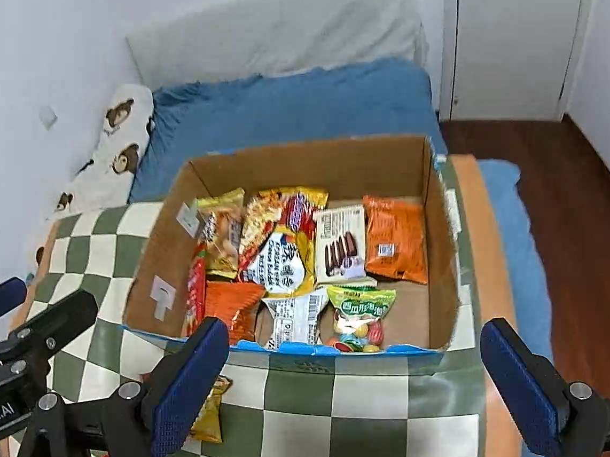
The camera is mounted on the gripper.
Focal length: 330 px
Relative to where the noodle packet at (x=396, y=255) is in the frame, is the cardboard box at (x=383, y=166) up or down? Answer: up
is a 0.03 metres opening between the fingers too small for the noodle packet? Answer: yes
